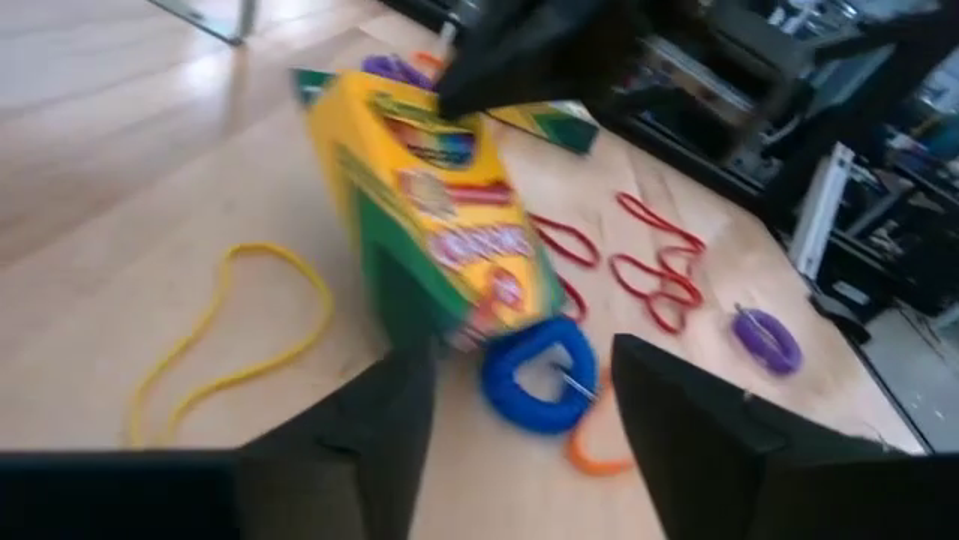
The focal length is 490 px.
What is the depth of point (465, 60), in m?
0.186
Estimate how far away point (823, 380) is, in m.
0.315
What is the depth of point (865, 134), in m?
0.500
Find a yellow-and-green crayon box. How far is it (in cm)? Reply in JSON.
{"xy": [457, 269], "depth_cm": 14.9}
